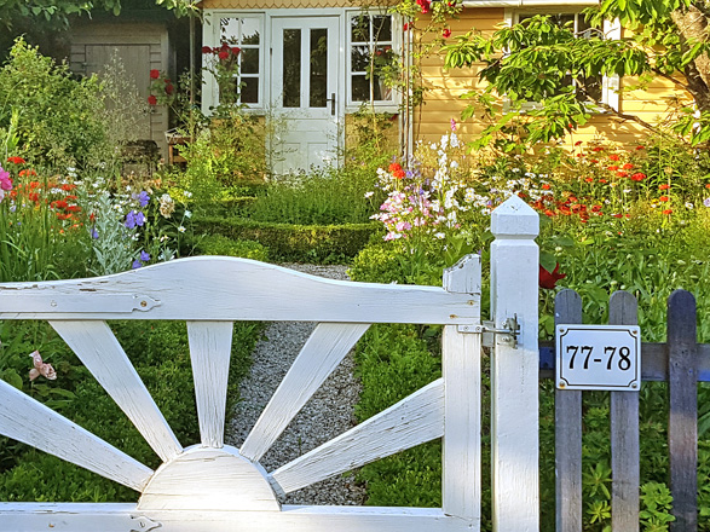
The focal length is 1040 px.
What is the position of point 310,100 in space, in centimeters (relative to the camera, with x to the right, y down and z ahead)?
(-60, -217, 1375)

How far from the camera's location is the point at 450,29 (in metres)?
13.5

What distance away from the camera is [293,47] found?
13.9 metres

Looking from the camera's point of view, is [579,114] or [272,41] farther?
[272,41]

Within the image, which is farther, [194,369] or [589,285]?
[589,285]

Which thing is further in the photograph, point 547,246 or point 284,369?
point 284,369

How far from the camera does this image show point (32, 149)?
11154 mm

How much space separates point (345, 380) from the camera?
548cm

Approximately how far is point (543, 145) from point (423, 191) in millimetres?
5513

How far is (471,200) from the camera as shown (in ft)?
22.5

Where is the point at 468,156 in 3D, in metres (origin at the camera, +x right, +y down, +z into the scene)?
(1.38, -1.34, 12.87)

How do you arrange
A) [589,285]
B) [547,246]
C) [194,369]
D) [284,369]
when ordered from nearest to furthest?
[194,369] < [589,285] < [547,246] < [284,369]

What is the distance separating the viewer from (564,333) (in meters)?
2.59

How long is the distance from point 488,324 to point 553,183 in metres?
7.67

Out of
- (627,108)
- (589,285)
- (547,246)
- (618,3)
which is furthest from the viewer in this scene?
(627,108)

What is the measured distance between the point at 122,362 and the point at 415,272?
350cm

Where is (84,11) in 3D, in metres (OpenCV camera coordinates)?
(-4.03, -3.78, 15.36)

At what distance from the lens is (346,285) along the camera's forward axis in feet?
8.21

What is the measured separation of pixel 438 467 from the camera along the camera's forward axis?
12.1ft

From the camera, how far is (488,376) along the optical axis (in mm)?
3701

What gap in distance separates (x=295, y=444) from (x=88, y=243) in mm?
2096

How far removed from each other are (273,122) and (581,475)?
11.1 metres

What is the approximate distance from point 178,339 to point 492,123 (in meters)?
7.89
